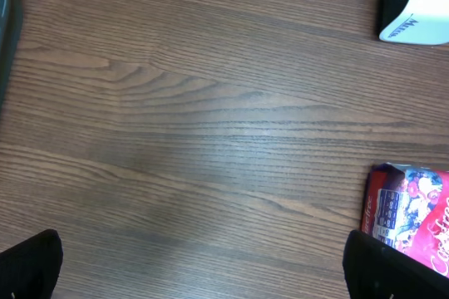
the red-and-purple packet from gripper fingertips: 275 mm.
